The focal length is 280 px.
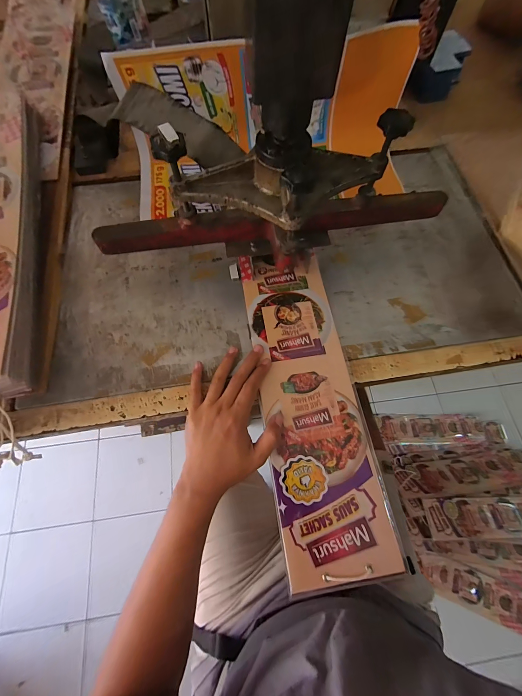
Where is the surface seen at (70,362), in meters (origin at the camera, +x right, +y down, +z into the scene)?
(-0.262, 0.020, 0.388)

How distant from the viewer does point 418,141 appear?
1.870 ft

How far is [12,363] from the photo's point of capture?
1.042ft

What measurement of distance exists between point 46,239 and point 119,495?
41.51 inches

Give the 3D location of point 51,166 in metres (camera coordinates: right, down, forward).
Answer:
(-0.374, -0.324, 0.505)

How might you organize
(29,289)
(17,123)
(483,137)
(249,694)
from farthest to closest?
(483,137), (17,123), (29,289), (249,694)

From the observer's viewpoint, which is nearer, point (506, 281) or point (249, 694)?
point (249, 694)

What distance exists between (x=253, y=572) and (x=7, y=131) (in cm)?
84.4

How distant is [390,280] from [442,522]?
0.989m

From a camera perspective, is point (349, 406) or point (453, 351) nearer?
point (349, 406)

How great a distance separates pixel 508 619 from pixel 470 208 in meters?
1.462

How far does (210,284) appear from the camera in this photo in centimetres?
43.9

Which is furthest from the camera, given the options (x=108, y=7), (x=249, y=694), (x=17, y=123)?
(x=17, y=123)

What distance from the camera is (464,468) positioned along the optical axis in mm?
1105

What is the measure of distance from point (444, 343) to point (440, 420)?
1084 millimetres

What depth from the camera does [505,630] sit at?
1054mm

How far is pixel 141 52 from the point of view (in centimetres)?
42.0

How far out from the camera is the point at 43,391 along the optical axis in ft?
1.211

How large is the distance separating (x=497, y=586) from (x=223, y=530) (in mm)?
1238

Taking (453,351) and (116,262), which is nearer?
(453,351)

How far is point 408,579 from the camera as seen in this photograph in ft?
1.515

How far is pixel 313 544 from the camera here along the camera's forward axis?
1.032 feet

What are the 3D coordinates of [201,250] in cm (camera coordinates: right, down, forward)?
(-9.8, -16.0, 46.4)
